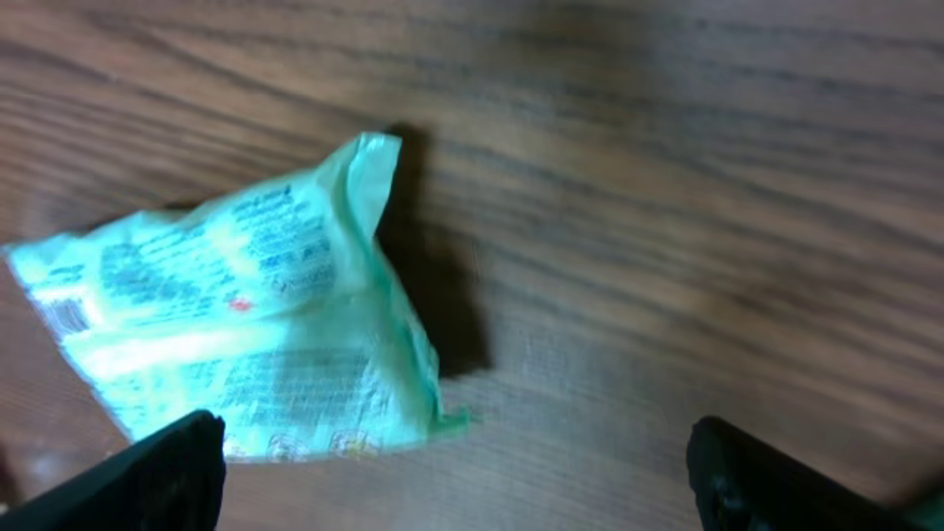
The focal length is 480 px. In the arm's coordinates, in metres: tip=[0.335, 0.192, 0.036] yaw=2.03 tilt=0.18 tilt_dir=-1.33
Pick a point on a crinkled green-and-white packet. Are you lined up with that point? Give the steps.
Crinkled green-and-white packet: pixel (224, 309)
Where the gripper would land: (493, 337)
Gap right in the picture ≈ -0.062 m
Gap up in the picture ≈ 0.015 m
Picture right, in the arm's axes = (cos(yaw), sin(yaw)) = (cos(2.03), sin(2.03)) = (-0.443, 0.896)
Picture up, in the arm's axes = (-sin(yaw), cos(yaw)) = (-0.896, -0.443)
Move = gap right × picture right + gap up × picture up = -0.062 × (-0.443, 0.896) + 0.015 × (-0.896, -0.443) = (0.014, -0.062) m
Target = tip + move = (0.335, 0.192) + (0.014, -0.062) = (0.349, 0.130) m
Distance to move = √(0.014² + (-0.062)²) = 0.064 m
Lined up (within 0.02 m)? 0.064 ≥ 0.02, so no
